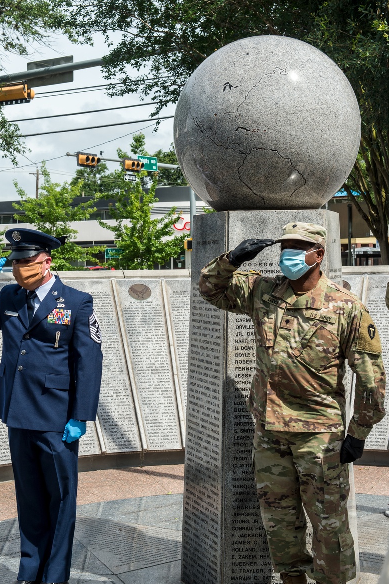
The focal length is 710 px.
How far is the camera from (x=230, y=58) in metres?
3.82

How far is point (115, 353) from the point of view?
6843mm

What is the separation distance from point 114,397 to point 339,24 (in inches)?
352

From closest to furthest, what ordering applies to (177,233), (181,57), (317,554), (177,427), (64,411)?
(317,554), (64,411), (177,427), (181,57), (177,233)

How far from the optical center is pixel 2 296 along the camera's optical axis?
13.9 feet

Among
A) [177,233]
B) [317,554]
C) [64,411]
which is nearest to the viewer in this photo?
[317,554]

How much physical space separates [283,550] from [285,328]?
3.59ft

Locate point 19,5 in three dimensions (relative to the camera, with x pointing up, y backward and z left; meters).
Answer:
(6.59, -16.16, 4.02)

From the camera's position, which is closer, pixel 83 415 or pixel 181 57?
pixel 83 415

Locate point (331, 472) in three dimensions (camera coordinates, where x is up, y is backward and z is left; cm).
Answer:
(-84, -331, -63)

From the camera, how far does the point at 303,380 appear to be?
331 cm

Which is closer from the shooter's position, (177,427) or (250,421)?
(250,421)

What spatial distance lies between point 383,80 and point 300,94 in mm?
8757

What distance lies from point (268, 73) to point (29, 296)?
6.00 feet

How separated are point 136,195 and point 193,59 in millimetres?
11671

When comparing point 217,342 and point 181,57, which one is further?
point 181,57

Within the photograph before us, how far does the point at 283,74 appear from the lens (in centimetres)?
370

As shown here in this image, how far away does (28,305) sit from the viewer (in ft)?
13.5

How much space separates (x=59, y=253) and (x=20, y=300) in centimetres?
2142

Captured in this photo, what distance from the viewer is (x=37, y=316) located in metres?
4.03

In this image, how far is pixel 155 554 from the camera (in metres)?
4.65

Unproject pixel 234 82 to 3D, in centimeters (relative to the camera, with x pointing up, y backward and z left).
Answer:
(110, -373, -21)

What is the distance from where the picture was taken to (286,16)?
1352 centimetres
